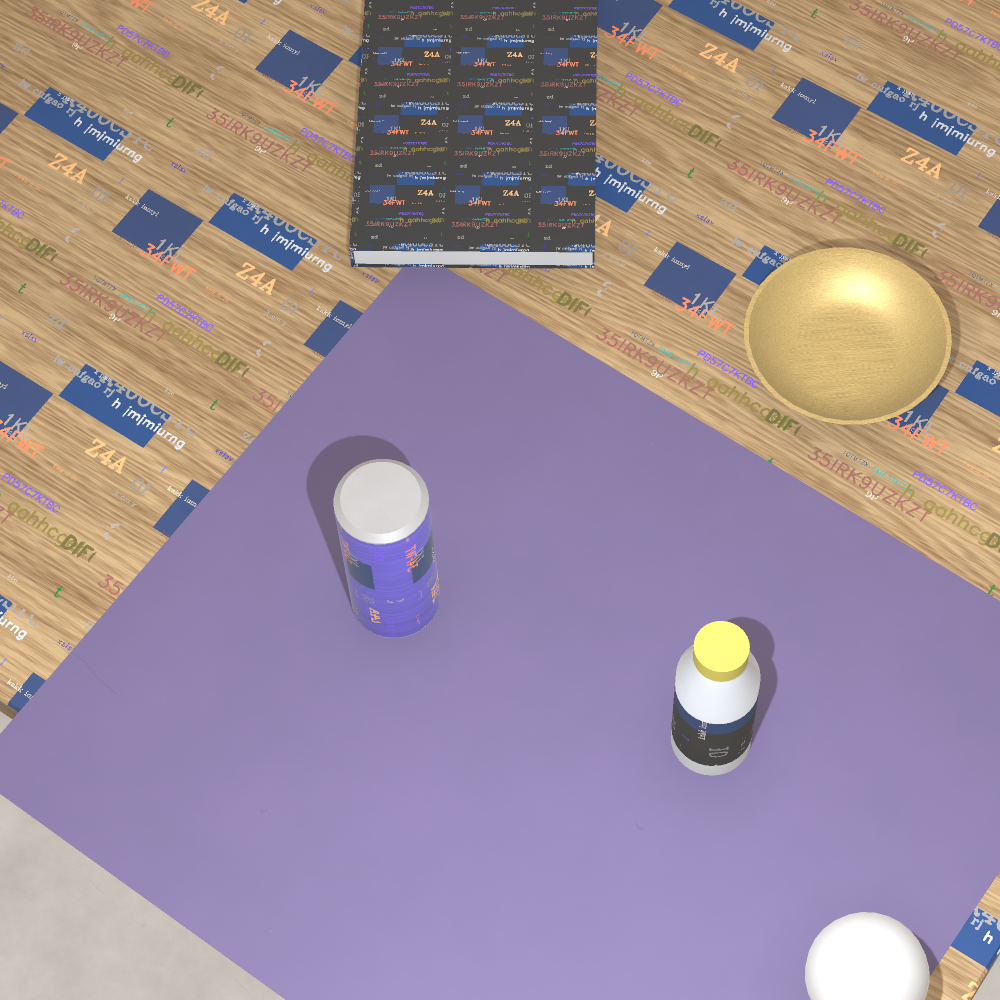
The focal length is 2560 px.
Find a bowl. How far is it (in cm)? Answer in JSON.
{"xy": [847, 336], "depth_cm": 160.3}
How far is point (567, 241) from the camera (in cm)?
162.2
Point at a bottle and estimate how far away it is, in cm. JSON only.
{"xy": [715, 700], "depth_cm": 138.7}
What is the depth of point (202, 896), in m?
1.450
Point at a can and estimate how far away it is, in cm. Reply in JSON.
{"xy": [388, 547], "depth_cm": 140.9}
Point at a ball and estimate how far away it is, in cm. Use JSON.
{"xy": [866, 961], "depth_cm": 135.3}
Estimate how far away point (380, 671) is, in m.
1.511
